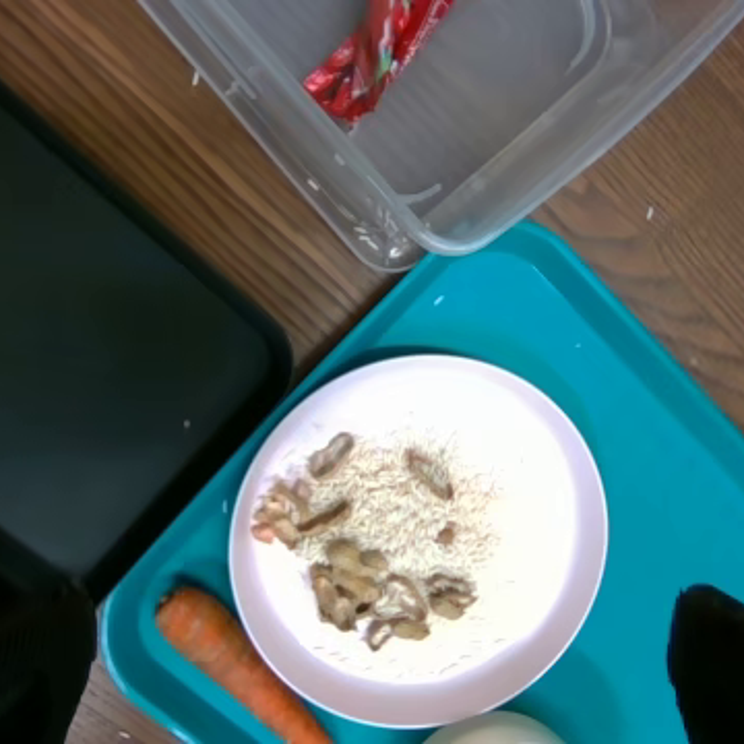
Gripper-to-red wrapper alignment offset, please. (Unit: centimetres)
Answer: left by 1.6, then up by 5.7
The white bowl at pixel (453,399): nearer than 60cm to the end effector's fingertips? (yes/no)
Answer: yes
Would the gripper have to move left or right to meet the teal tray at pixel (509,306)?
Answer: right
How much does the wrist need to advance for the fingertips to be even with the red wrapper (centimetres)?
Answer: 25.7
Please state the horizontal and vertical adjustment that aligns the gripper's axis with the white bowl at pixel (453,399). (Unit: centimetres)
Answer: right by 3.4, then down by 8.6
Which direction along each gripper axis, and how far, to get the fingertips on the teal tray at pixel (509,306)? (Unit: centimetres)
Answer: right by 6.3, then down by 4.7, then forward by 24.9
